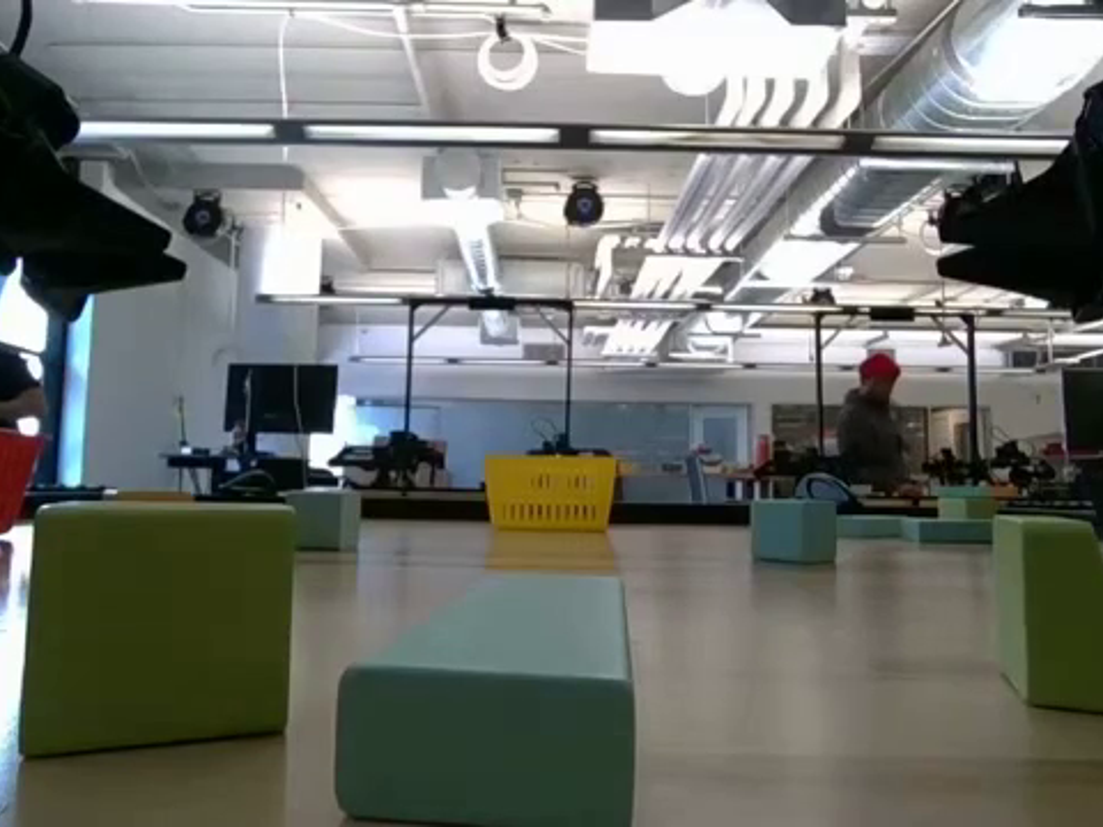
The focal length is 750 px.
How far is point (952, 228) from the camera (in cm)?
43.2
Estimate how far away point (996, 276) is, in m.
0.46
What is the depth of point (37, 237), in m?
0.38
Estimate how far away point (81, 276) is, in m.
0.44
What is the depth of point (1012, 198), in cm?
41.3
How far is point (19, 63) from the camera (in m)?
0.41
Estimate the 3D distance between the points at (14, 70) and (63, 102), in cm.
2.9
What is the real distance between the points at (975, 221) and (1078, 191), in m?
0.05
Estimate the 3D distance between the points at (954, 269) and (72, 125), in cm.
54.9
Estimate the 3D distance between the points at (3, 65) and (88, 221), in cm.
10.6
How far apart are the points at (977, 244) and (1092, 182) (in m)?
0.06
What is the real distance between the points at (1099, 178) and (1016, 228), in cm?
4.2
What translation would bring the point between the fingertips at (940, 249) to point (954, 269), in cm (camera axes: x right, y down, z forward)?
1.5, 1.0, 1.3
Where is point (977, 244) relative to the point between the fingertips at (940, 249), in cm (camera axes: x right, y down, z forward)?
0.5, 0.4, -3.0
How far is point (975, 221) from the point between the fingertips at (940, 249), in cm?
3.3
